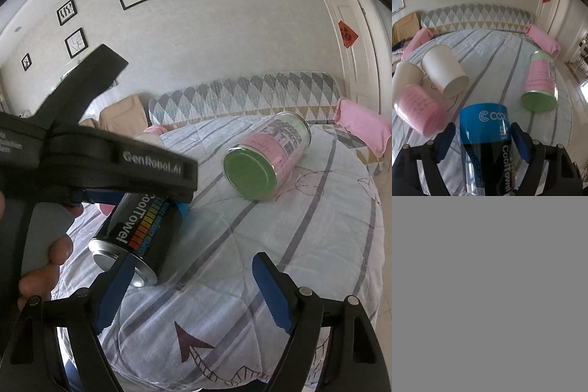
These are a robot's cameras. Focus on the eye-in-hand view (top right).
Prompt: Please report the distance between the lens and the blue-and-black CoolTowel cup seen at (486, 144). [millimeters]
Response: approximately 80mm

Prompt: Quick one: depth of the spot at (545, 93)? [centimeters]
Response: approximately 11.2cm

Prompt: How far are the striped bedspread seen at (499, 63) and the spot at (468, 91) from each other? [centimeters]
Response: approximately 10.2cm

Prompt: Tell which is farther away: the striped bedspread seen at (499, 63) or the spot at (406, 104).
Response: the striped bedspread seen at (499, 63)

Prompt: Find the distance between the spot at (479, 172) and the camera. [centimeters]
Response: approximately 6.7cm

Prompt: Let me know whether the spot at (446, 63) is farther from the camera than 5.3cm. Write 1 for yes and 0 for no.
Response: 1

